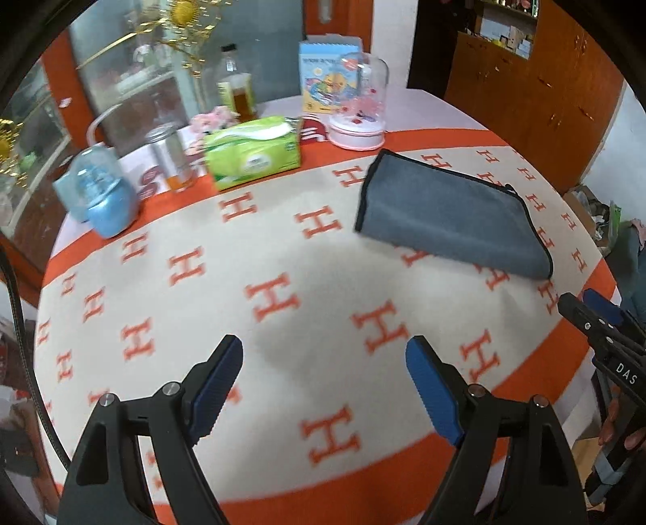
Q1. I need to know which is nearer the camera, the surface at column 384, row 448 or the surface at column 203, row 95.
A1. surface at column 384, row 448

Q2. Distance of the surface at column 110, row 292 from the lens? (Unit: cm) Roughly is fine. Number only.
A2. 25

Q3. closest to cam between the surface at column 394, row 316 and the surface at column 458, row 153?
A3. surface at column 394, row 316

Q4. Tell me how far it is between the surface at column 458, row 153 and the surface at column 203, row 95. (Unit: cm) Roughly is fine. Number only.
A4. 66

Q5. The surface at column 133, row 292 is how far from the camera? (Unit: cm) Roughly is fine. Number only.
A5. 25

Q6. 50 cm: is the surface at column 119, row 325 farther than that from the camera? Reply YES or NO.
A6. NO.

